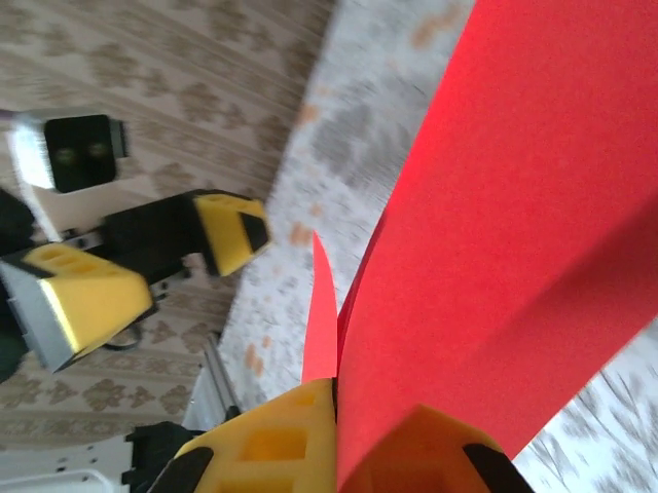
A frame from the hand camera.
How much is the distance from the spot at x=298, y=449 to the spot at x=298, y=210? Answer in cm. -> 54.0 centimetres.
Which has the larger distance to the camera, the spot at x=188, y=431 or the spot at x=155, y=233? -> The spot at x=188, y=431.
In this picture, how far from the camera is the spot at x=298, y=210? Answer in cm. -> 60.2 centimetres.
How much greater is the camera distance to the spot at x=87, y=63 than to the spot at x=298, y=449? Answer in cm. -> 52.5 centimetres.
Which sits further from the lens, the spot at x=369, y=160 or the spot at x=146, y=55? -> The spot at x=146, y=55.
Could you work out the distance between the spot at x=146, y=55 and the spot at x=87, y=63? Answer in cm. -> 8.4 centimetres.
